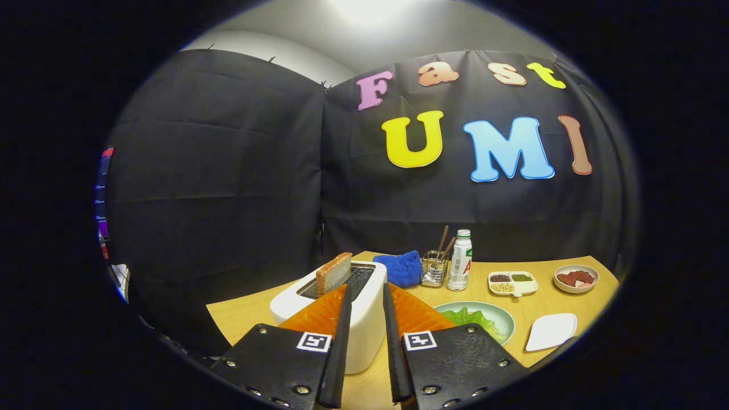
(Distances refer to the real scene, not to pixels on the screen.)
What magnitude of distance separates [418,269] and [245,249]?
757 millimetres

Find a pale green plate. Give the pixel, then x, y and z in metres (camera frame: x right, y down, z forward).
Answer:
(504, 319), at (0.278, 0.253, 0.243)

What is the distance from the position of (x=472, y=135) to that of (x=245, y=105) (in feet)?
3.553

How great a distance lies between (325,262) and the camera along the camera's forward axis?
1166 millimetres

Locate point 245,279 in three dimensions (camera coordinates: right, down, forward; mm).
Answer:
(-607, 377, 703)

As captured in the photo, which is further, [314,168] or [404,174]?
[314,168]

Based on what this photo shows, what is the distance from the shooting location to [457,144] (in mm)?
677

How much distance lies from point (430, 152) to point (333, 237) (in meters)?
0.768

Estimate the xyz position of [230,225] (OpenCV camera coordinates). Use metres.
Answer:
(-0.622, 0.069, 0.658)

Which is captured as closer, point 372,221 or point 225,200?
point 225,200

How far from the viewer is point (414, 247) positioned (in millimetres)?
826

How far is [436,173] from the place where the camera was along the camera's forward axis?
29.40 inches

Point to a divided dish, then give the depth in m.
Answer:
(512,283), 0.400 m

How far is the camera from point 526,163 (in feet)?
1.658

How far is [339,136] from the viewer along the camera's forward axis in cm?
102.1

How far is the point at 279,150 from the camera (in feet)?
2.800

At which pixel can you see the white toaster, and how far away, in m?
[364,319], 0.172 m

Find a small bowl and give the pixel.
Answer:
(577,279)

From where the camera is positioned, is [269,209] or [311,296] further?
[269,209]

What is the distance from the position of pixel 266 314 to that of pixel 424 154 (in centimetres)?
87.8

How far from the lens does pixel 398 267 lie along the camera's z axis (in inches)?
21.90
